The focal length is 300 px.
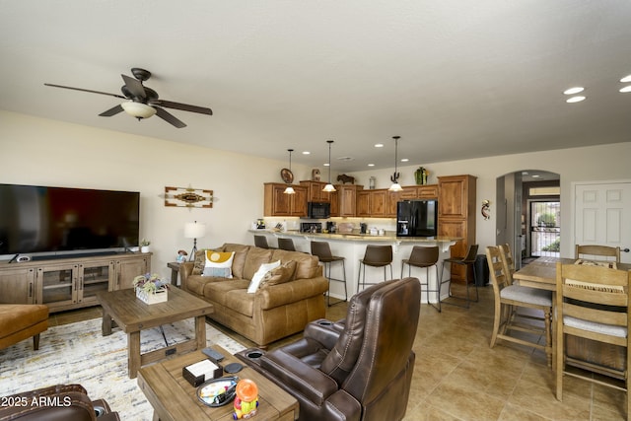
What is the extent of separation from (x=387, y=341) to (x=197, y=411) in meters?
0.94

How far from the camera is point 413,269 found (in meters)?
4.94

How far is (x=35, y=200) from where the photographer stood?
161 inches

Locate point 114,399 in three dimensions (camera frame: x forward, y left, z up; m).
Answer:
(2.30, 1.55, -1.46)

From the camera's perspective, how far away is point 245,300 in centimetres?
327

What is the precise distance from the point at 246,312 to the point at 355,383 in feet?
6.52

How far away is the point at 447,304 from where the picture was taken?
192 inches

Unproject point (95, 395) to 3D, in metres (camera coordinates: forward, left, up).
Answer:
(2.36, 1.74, -1.47)

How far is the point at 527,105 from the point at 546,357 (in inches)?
108

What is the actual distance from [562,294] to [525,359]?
1065mm

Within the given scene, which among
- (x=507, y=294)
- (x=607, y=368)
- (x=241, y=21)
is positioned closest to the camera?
(x=241, y=21)

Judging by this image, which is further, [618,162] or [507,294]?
[618,162]

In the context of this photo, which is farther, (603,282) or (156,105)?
(156,105)

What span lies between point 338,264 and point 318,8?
397 cm

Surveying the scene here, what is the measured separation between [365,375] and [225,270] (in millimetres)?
3396

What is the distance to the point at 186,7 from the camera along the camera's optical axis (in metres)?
1.94

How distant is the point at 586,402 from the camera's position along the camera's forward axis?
92.2 inches

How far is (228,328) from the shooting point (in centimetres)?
371

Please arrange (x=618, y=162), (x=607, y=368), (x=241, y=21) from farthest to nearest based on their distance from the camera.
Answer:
1. (x=618, y=162)
2. (x=607, y=368)
3. (x=241, y=21)

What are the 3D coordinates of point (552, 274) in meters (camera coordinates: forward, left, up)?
(2.91, -2.31, -0.63)

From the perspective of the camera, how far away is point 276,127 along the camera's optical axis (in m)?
4.51

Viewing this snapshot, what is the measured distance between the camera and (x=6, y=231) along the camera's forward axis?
12.8 feet

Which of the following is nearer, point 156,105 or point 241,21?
point 241,21
